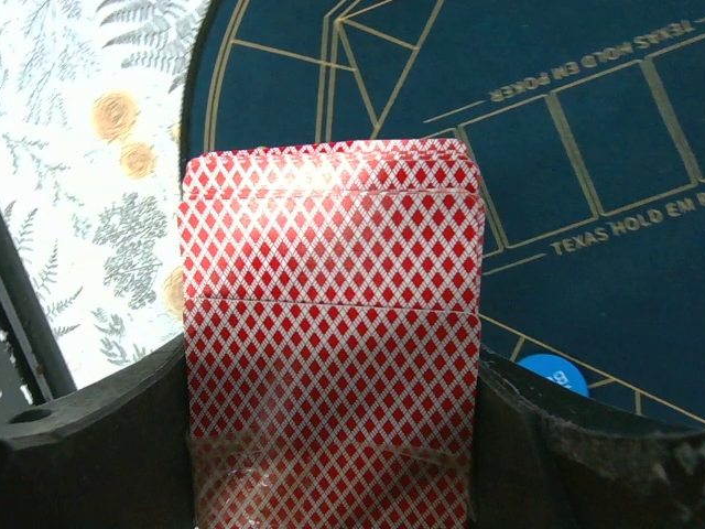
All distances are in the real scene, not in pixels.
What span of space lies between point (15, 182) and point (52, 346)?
13.0cm

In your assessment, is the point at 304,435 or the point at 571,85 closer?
the point at 304,435

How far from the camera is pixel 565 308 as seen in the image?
31.0 centimetres

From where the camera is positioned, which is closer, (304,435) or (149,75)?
(304,435)

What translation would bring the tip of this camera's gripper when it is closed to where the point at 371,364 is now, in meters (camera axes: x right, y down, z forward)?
(0.013, 0.001, -0.050)

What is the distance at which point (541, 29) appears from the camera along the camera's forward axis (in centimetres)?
32.5

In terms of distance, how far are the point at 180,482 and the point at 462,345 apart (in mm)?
67

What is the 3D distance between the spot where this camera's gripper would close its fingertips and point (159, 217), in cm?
23.8

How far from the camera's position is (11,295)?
1.134 feet

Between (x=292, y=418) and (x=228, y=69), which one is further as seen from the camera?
(x=228, y=69)

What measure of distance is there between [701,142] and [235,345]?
1.106 feet

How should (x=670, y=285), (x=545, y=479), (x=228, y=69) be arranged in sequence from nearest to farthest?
1. (x=545, y=479)
2. (x=670, y=285)
3. (x=228, y=69)

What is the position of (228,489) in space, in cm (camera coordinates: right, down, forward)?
(-2.8, 5.1, 10.5)

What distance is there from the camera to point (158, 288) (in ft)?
1.101

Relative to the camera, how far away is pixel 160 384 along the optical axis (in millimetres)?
91

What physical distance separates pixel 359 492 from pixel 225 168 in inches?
2.96

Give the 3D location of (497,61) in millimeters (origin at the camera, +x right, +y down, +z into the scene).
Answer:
(97, -137, 326)

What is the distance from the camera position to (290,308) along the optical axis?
99 millimetres

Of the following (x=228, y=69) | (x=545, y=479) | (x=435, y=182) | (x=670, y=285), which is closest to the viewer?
(x=545, y=479)

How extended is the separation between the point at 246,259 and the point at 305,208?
1.6 centimetres

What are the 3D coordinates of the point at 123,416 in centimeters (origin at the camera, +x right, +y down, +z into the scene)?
(-3.9, 2.6, 7.8)

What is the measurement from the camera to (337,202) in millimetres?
98

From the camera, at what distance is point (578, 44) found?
32.3cm

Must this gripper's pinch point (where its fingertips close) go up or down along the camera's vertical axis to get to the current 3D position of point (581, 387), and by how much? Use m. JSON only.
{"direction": "down", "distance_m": 0.056}

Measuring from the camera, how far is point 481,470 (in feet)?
0.311

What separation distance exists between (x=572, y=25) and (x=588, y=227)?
5.34 inches

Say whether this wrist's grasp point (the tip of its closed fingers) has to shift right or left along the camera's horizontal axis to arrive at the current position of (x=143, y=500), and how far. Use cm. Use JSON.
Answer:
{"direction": "left", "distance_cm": 2.8}
